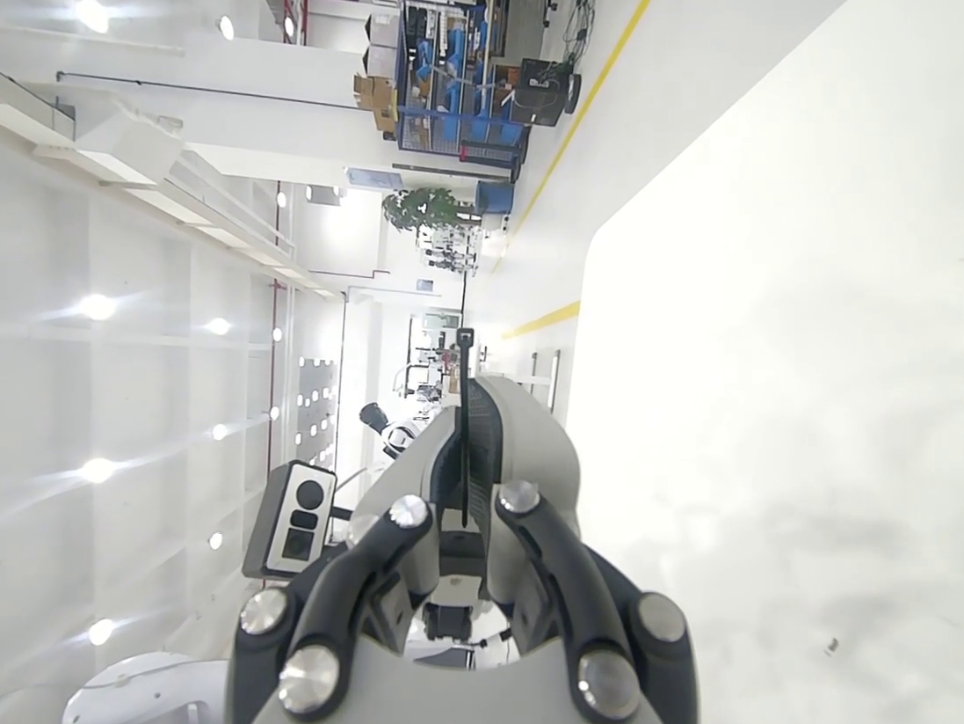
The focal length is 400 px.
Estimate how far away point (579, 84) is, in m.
2.858
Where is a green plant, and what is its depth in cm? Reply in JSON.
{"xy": [426, 205], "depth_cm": 519.8}
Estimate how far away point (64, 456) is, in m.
3.868
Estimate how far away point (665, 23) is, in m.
1.778
